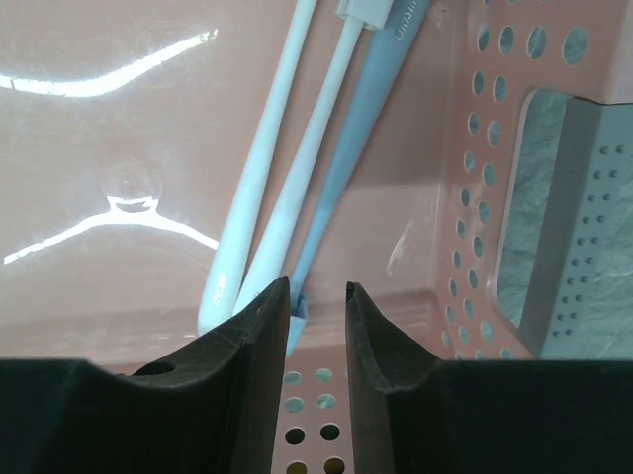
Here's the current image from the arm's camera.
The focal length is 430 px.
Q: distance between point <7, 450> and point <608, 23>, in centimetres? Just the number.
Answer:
12.1
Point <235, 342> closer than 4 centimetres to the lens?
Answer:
no
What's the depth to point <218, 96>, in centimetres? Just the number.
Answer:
16.7
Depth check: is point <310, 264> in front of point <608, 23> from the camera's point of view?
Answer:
no
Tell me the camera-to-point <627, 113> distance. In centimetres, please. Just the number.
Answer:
9.7
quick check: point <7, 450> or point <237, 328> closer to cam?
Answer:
point <7, 450>
